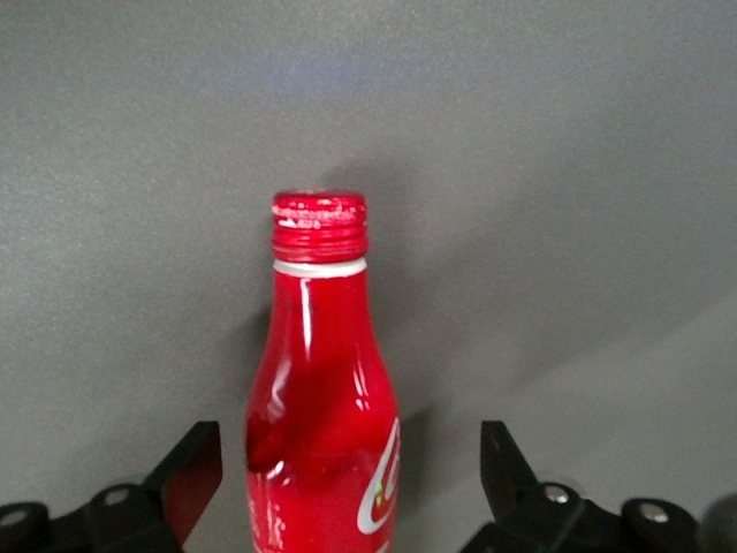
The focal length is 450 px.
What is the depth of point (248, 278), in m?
0.15
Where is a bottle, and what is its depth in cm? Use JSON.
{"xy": [320, 414], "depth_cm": 12.6}
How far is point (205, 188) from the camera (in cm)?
14.1
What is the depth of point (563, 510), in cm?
8.9
